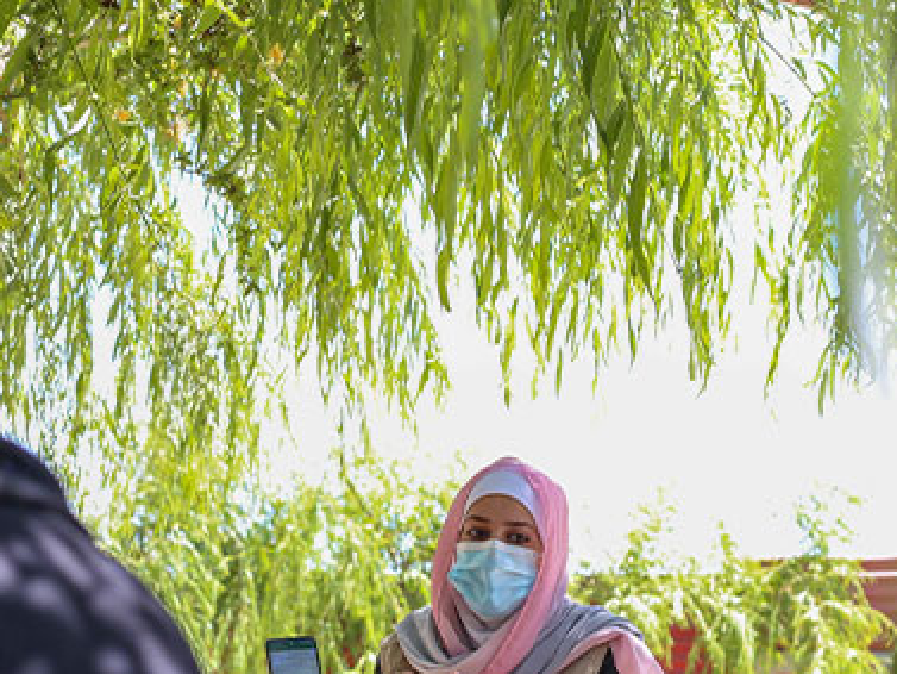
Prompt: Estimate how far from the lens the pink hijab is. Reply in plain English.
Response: From where the picture was taken, the pink hijab is about 3.40 m away.

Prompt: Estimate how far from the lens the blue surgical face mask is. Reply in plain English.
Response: From where the picture was taken, the blue surgical face mask is about 3.47 m away.

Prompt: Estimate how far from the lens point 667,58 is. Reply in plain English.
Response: From where the picture was taken, point 667,58 is about 3.36 m away.

